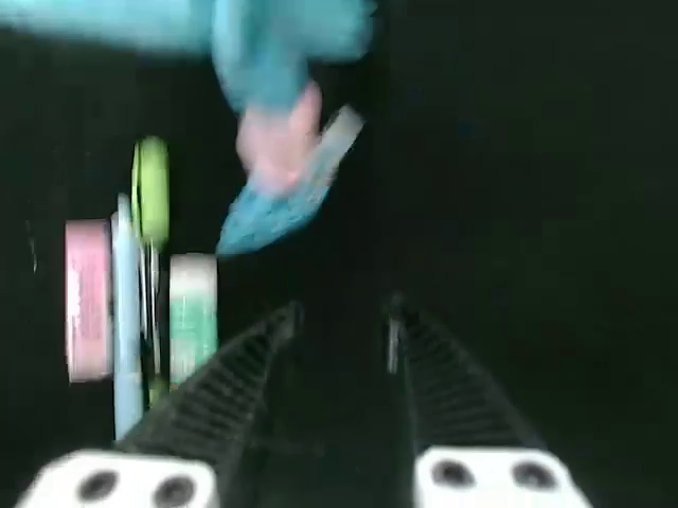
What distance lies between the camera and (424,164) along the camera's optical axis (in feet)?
0.76

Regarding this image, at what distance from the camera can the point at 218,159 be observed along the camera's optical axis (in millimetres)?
225

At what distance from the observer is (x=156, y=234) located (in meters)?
0.21

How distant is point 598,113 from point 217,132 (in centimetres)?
19.1

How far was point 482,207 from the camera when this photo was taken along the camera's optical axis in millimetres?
231

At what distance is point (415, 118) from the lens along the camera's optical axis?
0.24m

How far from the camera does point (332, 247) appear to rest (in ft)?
0.73

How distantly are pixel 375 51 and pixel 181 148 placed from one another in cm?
10.7

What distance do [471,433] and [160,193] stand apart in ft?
0.58

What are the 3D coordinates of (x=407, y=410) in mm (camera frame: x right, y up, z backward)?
(11, -30, -92)

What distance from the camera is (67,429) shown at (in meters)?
0.20

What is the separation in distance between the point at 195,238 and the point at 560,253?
17.2cm

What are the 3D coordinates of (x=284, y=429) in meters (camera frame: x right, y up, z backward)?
(-0.028, -0.076, -0.207)

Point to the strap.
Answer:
(270, 217)

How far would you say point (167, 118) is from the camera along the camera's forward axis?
227 millimetres
